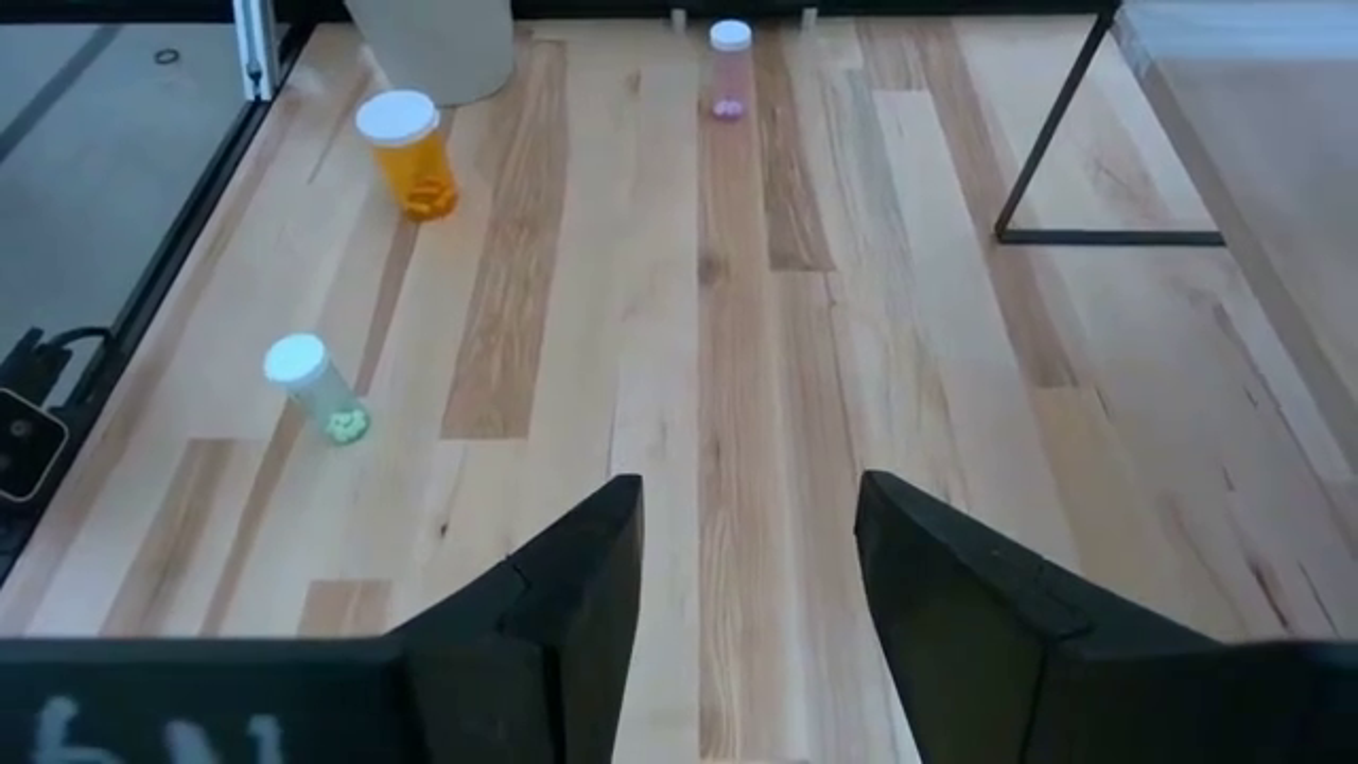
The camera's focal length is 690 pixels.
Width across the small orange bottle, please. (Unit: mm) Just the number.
38
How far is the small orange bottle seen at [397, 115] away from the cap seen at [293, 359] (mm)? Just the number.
171
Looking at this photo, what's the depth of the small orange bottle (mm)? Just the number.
396
